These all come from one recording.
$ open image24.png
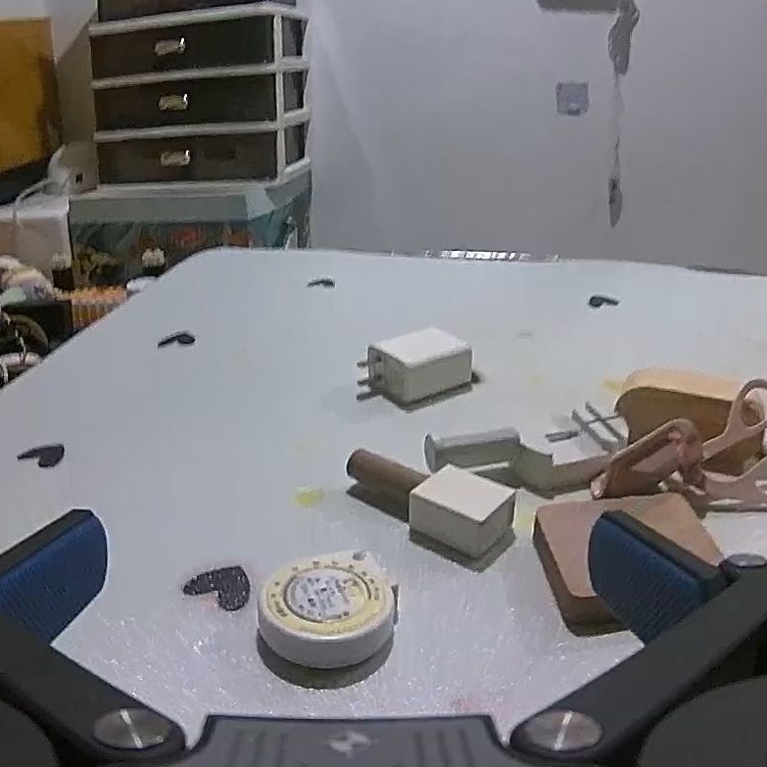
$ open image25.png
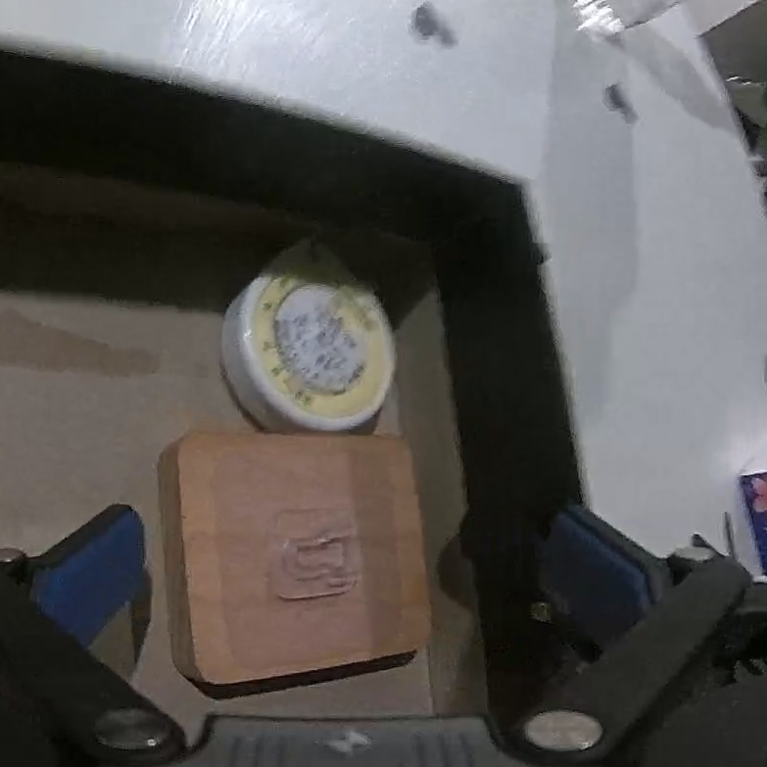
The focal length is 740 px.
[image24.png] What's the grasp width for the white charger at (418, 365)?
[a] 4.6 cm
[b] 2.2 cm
a
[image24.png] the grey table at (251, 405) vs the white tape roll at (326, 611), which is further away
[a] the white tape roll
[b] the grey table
b
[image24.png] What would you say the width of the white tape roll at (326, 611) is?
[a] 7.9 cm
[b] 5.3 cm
b
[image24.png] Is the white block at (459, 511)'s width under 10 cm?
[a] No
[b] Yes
b
